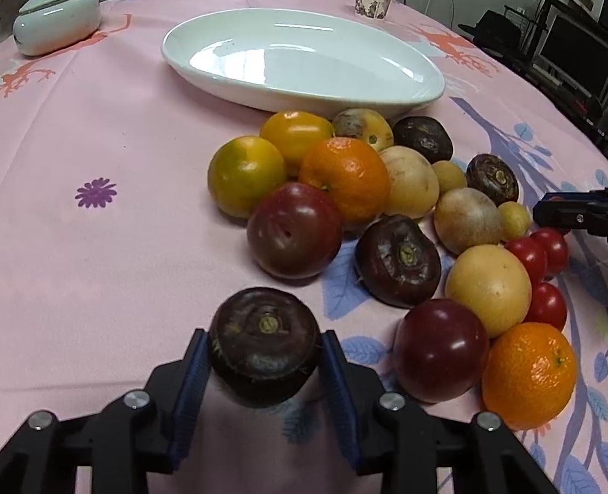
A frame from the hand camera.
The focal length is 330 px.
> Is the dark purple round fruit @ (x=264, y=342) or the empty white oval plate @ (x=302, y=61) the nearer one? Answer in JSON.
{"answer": "dark purple round fruit"}
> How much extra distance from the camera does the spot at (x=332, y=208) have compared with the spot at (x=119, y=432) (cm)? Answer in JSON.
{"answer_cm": 7.8}
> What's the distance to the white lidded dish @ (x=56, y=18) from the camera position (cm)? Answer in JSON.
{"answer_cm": 26.5}
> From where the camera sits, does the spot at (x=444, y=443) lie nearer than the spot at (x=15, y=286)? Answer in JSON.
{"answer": true}
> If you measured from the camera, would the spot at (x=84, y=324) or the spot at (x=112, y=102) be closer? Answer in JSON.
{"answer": "spot at (x=84, y=324)"}
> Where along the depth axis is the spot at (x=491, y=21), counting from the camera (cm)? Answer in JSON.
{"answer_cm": 97.9}
